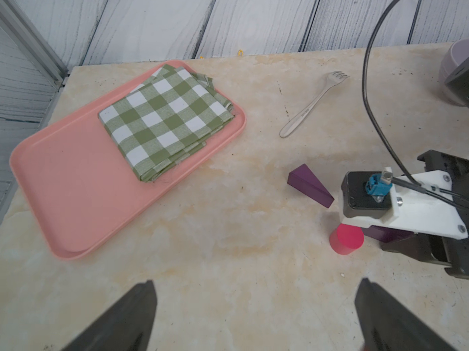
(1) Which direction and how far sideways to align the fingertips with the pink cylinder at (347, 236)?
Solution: My estimate is 108 mm to the right.
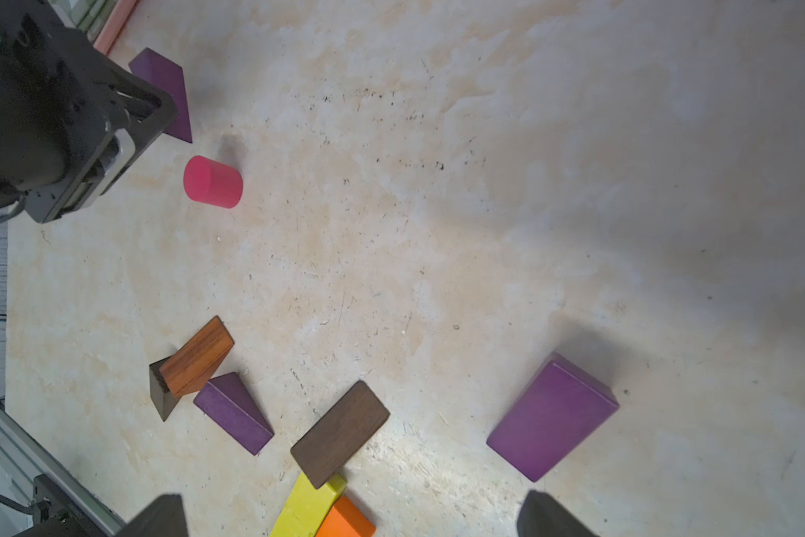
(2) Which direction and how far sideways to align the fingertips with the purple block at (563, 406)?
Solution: My estimate is 91 mm to the right.
